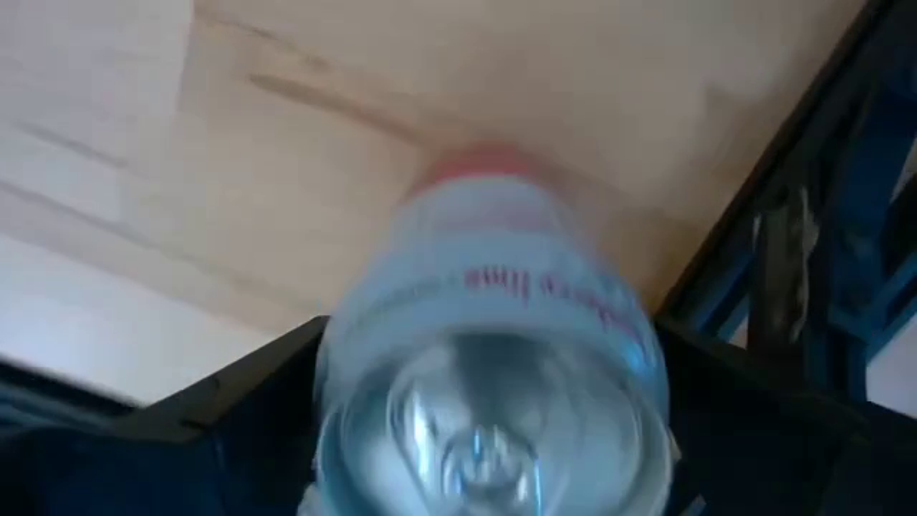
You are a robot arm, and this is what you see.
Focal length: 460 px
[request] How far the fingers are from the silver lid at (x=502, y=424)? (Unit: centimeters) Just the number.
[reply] 3.4
